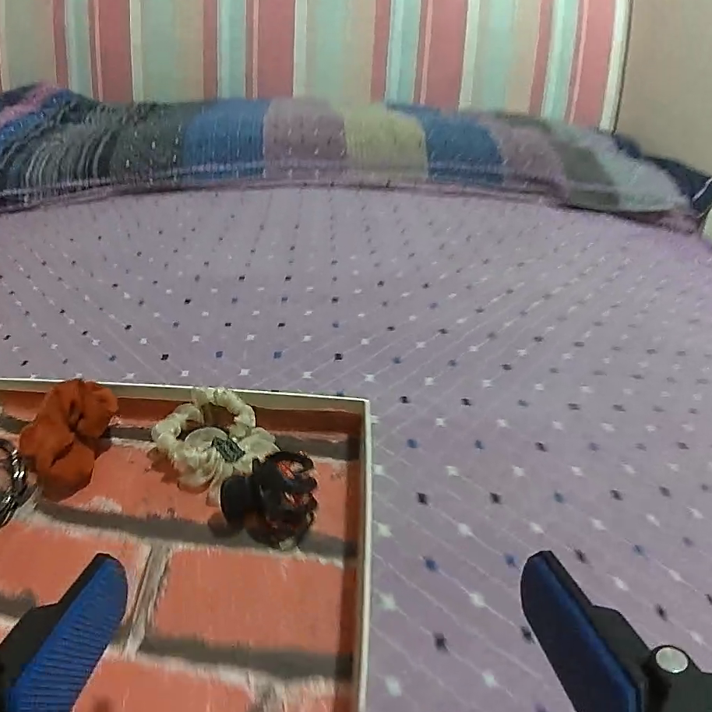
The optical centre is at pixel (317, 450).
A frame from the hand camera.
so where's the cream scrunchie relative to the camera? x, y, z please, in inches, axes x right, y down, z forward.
(-3.0, 0.9, 12.1)
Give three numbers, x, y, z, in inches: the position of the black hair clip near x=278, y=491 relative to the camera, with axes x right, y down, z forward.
(-0.9, 1.5, 10.7)
